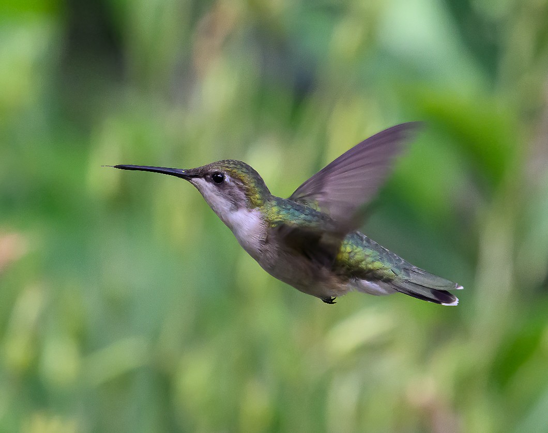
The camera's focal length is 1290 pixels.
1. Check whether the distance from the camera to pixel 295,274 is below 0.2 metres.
No.
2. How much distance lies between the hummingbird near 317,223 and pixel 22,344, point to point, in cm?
About 16.0 centimetres.
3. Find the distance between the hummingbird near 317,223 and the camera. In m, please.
About 0.316 metres.
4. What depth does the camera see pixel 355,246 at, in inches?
About 13.1 inches.
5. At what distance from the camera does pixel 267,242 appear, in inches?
About 11.9 inches.
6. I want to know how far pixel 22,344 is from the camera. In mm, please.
About 437 millimetres.
